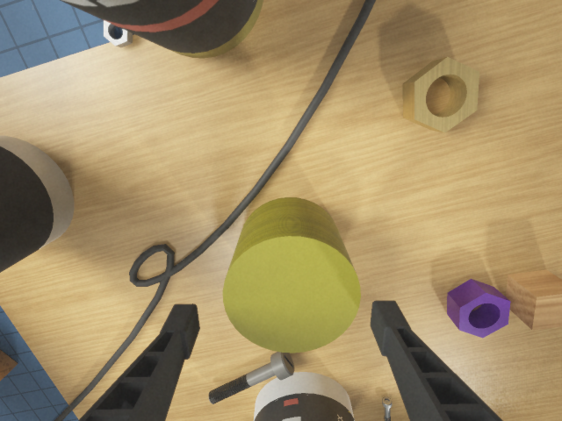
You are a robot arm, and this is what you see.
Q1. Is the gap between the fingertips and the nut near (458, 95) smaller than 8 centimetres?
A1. no

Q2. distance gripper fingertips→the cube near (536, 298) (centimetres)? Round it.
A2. 13 centimetres

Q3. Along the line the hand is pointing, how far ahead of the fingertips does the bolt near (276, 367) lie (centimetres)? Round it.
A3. 3 centimetres

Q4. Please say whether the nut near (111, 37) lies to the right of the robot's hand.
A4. no

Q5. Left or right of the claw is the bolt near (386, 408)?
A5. right

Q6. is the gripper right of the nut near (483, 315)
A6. no

